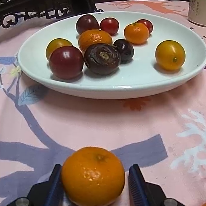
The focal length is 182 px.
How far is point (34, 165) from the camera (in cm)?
14.0
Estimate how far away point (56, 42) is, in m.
0.205
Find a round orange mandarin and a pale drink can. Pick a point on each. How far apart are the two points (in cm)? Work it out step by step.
Round orange mandarin: pixel (93, 178), depth: about 10.0 cm
Pale drink can: pixel (201, 8), depth: about 30.7 cm
Difference across the image: about 38.6 cm
Depth difference = 30.7 - 10.0 = 20.7 cm
Distance = sqrt(difference across the image^2 + depth difference^2) = sqrt(38.6^2 + 20.7^2) = 43.8 cm
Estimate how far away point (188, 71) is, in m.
0.186
